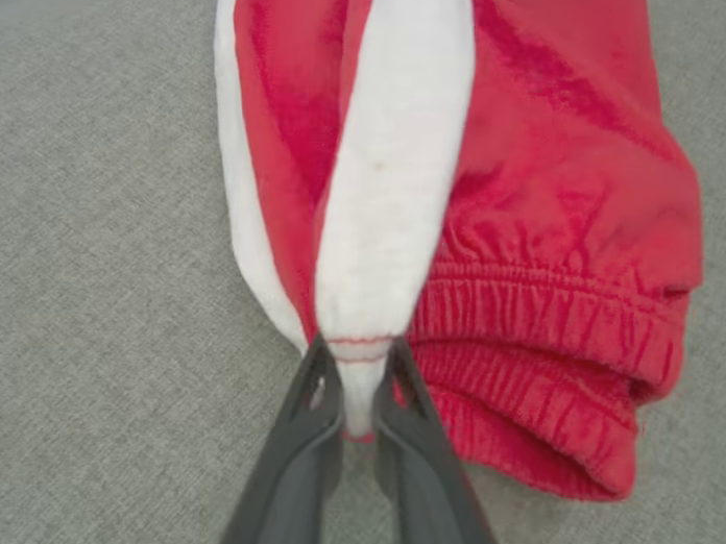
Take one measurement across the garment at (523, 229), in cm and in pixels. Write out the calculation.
True size ≈ 13.1 cm
Edges: (232, 229), (699, 229)
Size in pixels = 699 - 232 = 467 px
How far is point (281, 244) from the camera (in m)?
0.144
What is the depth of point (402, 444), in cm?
7.5
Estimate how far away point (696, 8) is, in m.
0.256
